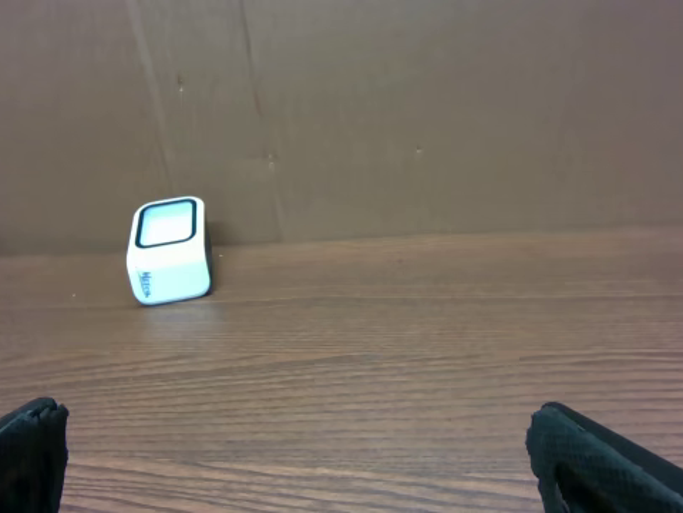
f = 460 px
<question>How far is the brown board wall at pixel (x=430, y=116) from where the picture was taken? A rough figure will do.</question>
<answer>approx. 56 cm</answer>
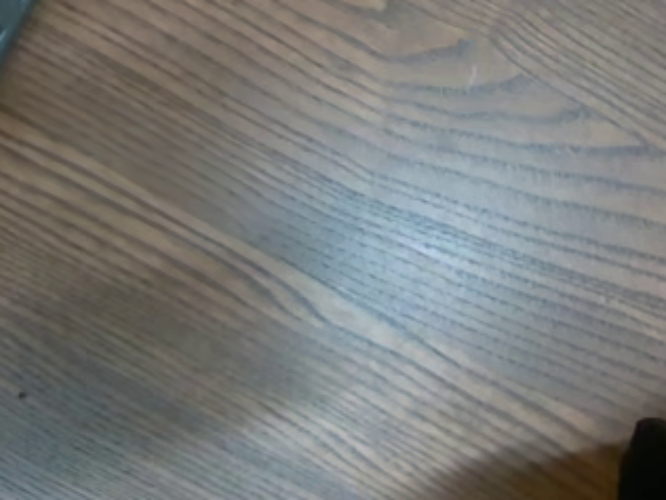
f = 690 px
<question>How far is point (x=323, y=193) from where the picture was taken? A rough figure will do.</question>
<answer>approx. 29 cm</answer>
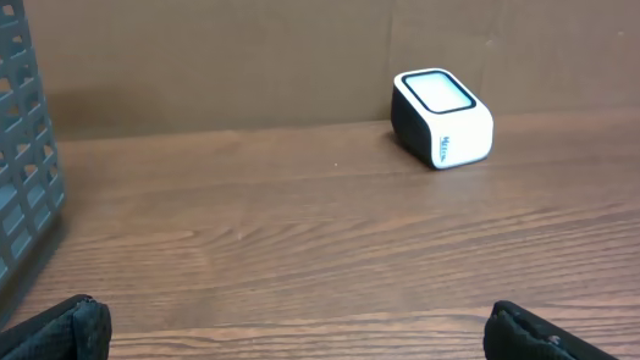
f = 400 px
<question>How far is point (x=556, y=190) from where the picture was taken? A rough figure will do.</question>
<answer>approx. 45 cm</answer>
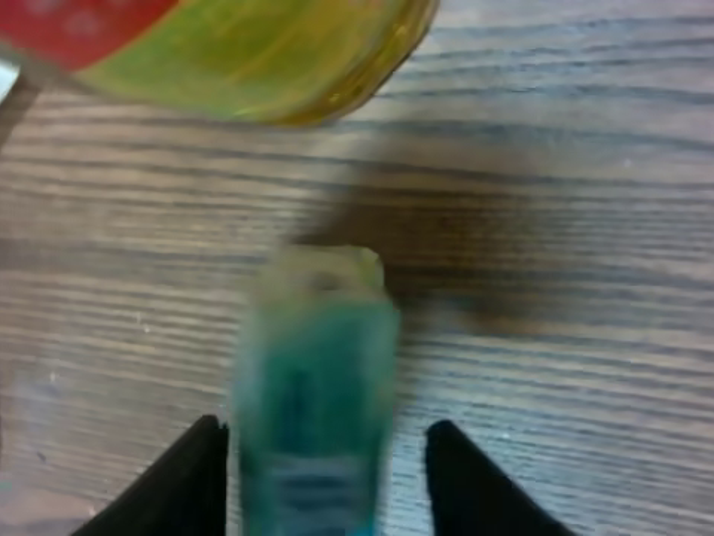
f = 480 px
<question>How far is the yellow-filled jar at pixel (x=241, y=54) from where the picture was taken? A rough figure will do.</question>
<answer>approx. 6 cm</answer>
